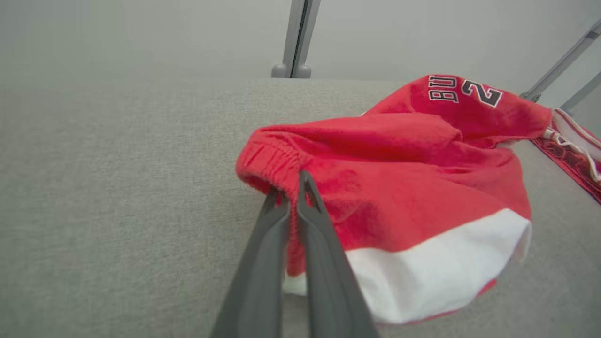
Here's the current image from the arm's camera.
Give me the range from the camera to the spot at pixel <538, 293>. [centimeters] 17.8 cm
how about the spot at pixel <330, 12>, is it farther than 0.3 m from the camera yep
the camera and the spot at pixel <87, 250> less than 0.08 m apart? nope
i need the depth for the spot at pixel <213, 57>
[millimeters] 550 mm
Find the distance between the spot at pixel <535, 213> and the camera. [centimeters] 23.4 cm
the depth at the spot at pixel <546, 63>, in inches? 33.9 in
